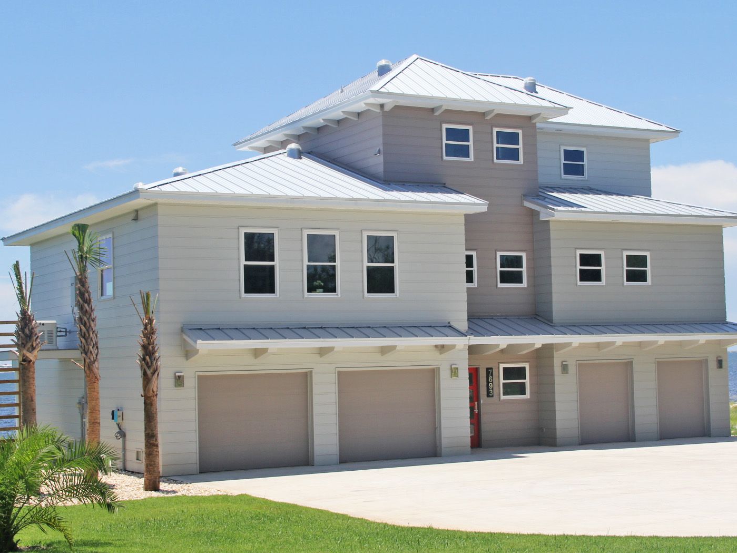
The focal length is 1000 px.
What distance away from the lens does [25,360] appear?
1786 cm

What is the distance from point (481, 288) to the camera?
24.3 m

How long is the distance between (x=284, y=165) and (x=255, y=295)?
3944 millimetres

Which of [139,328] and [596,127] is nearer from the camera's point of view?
[139,328]

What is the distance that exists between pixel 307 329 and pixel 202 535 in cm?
839

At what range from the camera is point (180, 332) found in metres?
19.4

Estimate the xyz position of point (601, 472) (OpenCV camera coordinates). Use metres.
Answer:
(4.30, 3.61, 18.34)

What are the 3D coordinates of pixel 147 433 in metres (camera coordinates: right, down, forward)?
(-3.82, 2.71, 17.30)

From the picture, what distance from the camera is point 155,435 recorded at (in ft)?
56.8

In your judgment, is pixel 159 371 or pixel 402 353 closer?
pixel 159 371

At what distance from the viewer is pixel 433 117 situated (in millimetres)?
23874

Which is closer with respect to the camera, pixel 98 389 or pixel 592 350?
pixel 98 389

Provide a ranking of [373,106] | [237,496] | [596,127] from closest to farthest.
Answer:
[237,496] < [373,106] < [596,127]

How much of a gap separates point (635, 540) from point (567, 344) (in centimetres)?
1293

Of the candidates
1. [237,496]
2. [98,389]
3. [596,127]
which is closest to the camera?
[237,496]

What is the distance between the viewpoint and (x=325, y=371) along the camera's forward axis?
20.8 metres

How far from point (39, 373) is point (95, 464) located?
1494cm

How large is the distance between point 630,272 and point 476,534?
14.8 m

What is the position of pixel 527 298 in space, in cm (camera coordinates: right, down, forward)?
(396, 55, 2481)

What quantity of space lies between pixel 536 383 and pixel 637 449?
2988 mm

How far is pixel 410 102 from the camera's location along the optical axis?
2322 cm

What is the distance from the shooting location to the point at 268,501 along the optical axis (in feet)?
50.1

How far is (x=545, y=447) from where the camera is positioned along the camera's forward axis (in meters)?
24.0
